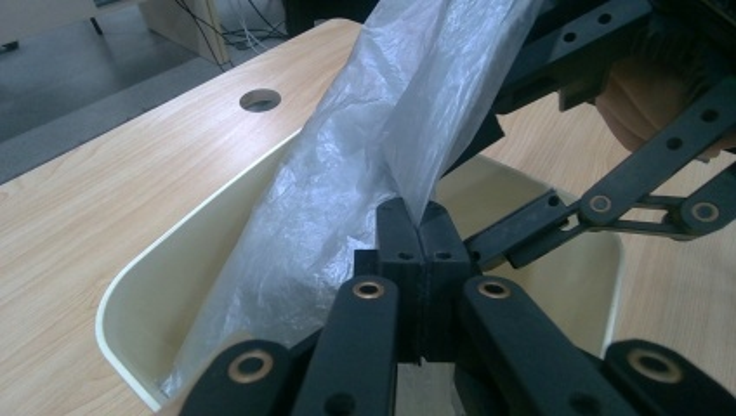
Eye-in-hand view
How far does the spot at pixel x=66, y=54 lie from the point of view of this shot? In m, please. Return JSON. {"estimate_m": 1.609}
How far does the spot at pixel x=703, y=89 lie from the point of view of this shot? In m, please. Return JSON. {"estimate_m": 0.106}
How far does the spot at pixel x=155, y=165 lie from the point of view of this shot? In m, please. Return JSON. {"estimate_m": 0.377}
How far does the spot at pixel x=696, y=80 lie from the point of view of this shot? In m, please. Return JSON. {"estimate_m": 0.108}
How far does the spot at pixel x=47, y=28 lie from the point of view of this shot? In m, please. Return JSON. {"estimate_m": 1.128}
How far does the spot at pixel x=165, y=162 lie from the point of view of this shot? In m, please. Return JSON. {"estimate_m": 0.380}
